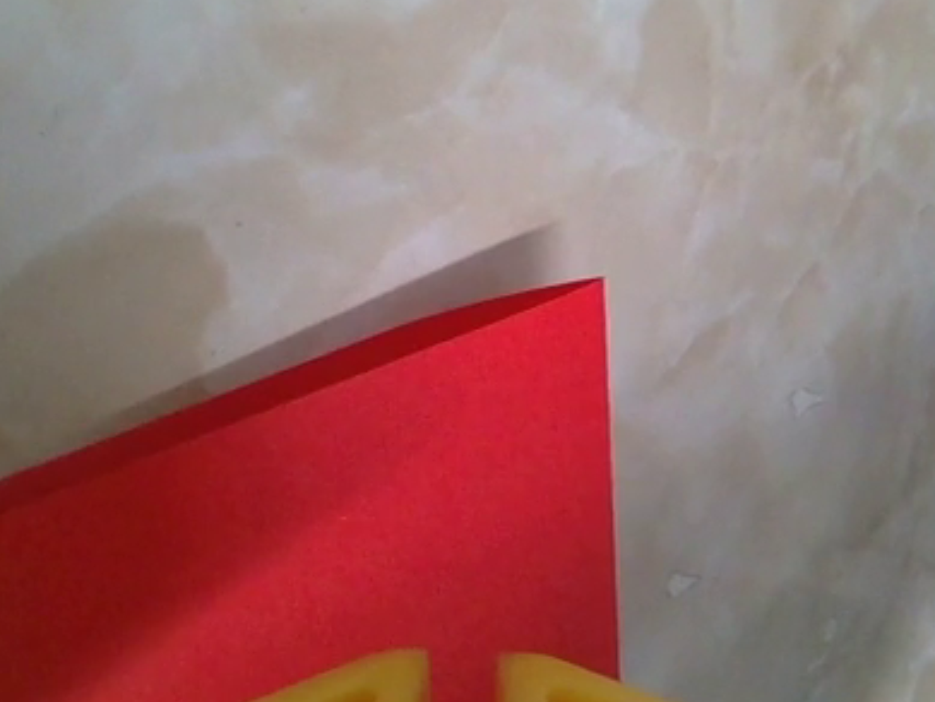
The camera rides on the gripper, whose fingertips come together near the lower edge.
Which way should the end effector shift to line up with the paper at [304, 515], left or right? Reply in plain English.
I'm going with left.
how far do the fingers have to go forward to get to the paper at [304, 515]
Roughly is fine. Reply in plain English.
2 cm forward.
